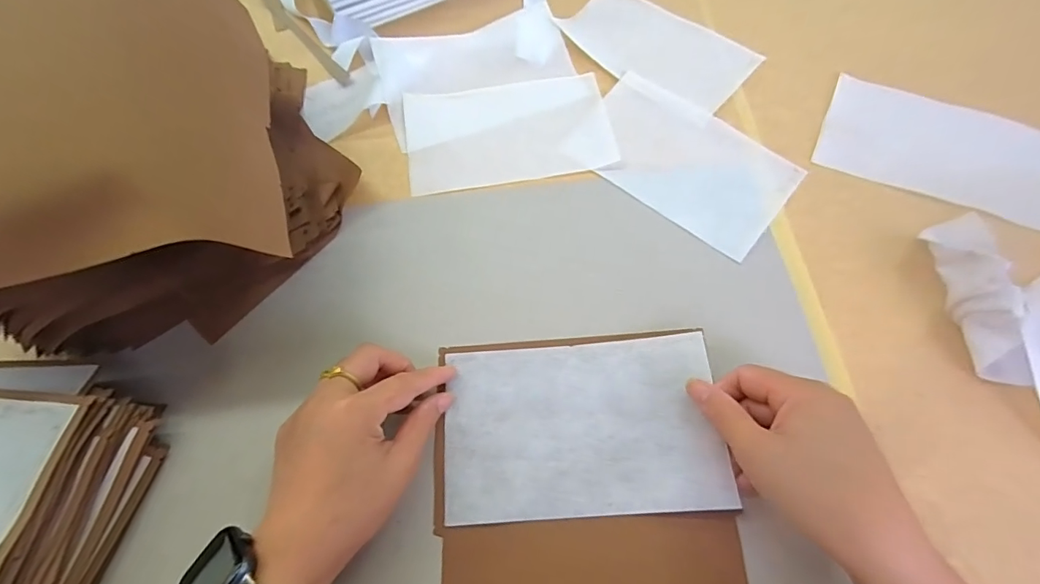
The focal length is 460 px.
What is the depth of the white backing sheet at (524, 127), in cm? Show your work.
Edge pixels: (406, 145), (609, 122)
Physical size ≈ 18.4 cm
Size in pixels = √((609 − 406)² + (145 − 122)²) = 204 px
Depth = focal length × physical size ÷ size in pixels = 460 × 18.4 ÷ 204 = 41.5 cm
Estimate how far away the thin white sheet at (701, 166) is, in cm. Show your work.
Edge pixels: (604, 101), (781, 209)
Physical size ≈ 17.4 cm
Size in pixels = √((781 − 604)² + (209 − 101)²) = 207 px
Depth = focal length × physical size ÷ size in pixels = 460 × 17.4 ÷ 207 = 38.7 cm
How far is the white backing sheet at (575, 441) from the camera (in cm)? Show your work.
Edge pixels: (444, 466), (728, 450)
Physical size ≈ 18.8 cm
Size in pixels = √((728 − 444)² + (466 − 450)²) = 284 px
Depth = focal length × physical size ÷ size in pixels = 460 × 18.8 ÷ 284 = 30.5 cm
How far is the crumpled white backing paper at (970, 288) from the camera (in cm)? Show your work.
Edge pixels: (955, 218), (1022, 385)
Physical size ≈ 12.2 cm
Size in pixels = √((1022 − 955)² + (385 − 218)²) = 180 px
Depth = focal length × physical size ÷ size in pixels = 460 × 12.2 ÷ 180 = 31.2 cm
